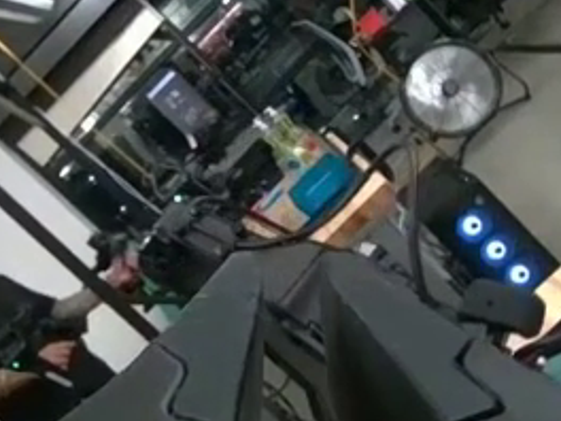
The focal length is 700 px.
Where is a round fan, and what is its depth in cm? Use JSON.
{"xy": [451, 83], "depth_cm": 370.4}
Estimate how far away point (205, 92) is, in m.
3.286
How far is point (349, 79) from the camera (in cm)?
458.3
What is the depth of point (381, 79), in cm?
446.9
